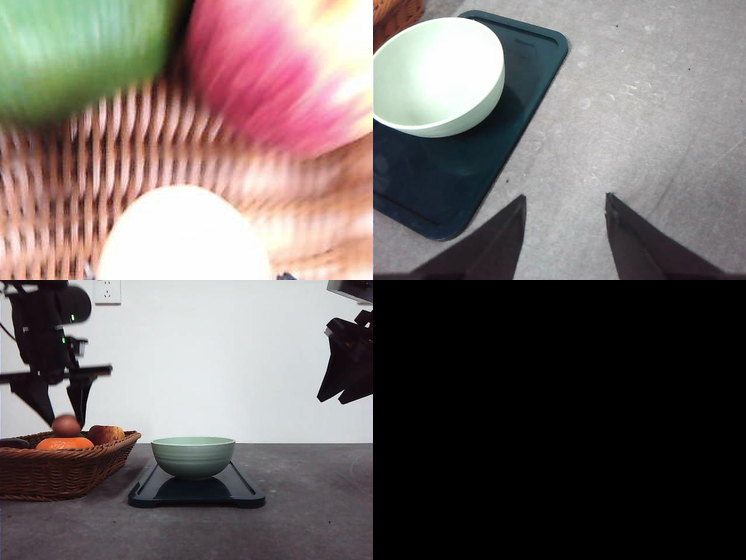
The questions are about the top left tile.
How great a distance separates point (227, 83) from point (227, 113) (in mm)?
13

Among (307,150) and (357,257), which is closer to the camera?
(307,150)

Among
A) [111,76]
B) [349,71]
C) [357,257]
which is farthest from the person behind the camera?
[357,257]

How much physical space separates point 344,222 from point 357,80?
0.263 ft

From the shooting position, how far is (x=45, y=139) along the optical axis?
0.624 ft

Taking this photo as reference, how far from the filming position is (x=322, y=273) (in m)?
0.195

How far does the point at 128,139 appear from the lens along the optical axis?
7.64 inches

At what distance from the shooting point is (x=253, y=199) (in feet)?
0.639

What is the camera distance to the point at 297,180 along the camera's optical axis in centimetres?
19.6

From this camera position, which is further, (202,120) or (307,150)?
(202,120)

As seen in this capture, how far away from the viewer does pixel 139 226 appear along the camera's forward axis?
111 millimetres

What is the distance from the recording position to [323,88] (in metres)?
0.130

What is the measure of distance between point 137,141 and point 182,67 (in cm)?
3.2

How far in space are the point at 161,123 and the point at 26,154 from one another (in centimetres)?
5.0

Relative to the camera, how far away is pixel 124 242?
0.360ft

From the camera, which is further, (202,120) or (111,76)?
(202,120)

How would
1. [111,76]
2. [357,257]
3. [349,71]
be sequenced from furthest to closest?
1. [357,257]
2. [111,76]
3. [349,71]

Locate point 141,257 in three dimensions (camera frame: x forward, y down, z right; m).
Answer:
(0.105, 0.024, -0.009)

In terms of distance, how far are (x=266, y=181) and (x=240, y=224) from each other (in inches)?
3.24

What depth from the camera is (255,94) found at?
0.135 metres

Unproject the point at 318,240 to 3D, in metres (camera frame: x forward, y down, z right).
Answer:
(0.196, 0.039, 0.051)

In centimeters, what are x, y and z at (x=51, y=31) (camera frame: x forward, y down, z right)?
(13.9, -2.9, -3.6)
